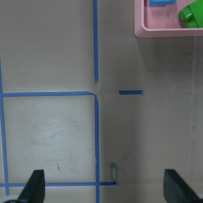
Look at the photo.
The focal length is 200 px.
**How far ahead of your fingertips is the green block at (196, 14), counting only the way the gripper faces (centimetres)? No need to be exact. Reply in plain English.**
Moving straight along its axis, the tool tip reaches the level of the green block at (196, 14) after 31 centimetres.

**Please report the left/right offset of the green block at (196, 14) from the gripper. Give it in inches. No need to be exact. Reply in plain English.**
Laterally, the green block at (196, 14) lies away from the gripper tips by 9 inches to the right.

